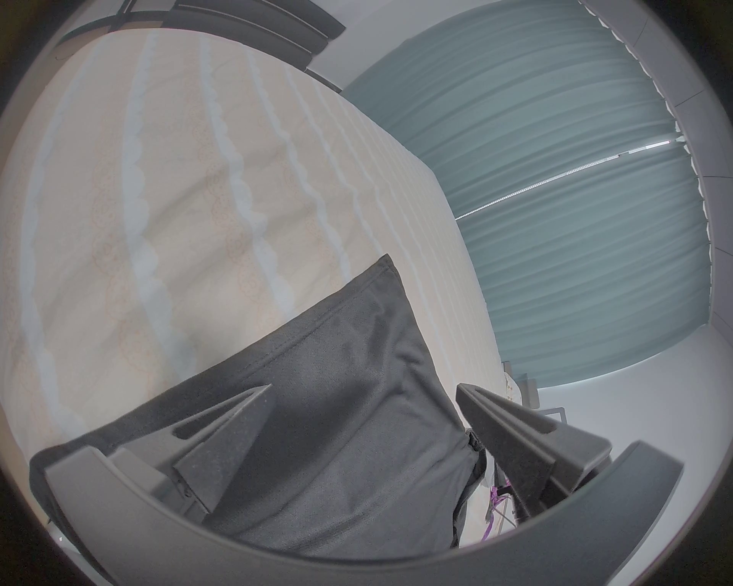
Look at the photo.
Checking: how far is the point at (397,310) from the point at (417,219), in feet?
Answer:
1.0
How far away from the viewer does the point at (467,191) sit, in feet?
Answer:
4.1
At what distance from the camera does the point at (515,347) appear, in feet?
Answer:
4.6
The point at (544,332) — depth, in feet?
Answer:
4.0
